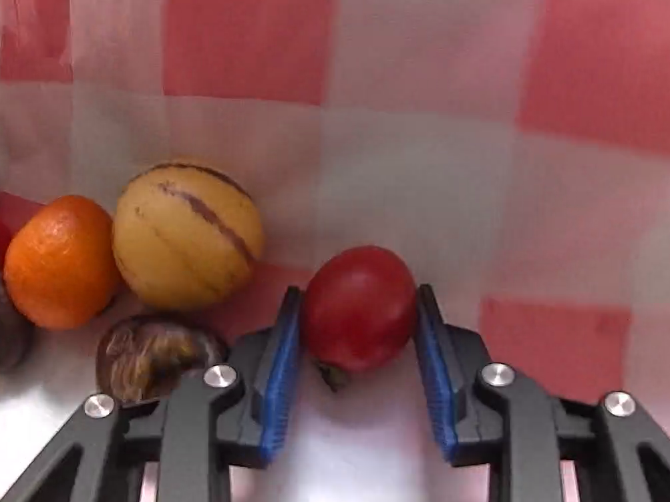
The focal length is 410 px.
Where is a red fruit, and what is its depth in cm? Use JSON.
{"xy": [357, 323], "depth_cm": 9.8}
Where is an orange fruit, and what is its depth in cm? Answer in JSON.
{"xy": [60, 272], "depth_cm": 8.9}
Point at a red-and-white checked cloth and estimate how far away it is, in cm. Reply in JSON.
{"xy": [509, 27], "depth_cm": 9.6}
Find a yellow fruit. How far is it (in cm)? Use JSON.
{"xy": [186, 226], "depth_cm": 9.4}
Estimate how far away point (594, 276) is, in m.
0.117
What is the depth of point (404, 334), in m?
0.102
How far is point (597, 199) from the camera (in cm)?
10.9
